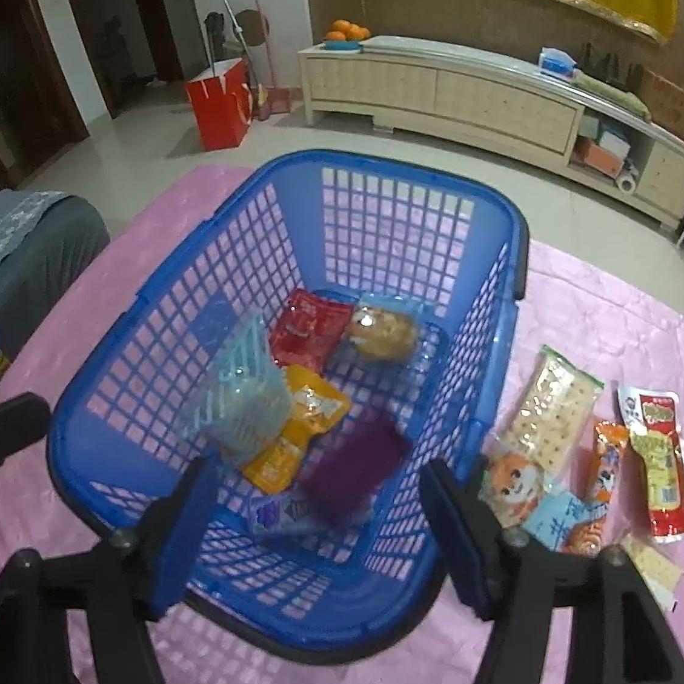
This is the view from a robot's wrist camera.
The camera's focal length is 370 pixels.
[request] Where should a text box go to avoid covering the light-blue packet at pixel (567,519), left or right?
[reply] left
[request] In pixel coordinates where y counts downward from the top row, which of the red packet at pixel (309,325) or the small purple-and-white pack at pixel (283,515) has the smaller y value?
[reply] the red packet
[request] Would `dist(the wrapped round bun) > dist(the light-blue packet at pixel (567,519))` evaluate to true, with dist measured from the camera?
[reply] yes
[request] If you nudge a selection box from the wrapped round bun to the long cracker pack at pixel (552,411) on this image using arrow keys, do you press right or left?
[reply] right
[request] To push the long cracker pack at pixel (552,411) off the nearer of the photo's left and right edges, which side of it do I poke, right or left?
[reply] left
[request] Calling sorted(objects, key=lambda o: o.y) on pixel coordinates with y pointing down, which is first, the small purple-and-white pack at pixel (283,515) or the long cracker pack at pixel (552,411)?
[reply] the long cracker pack
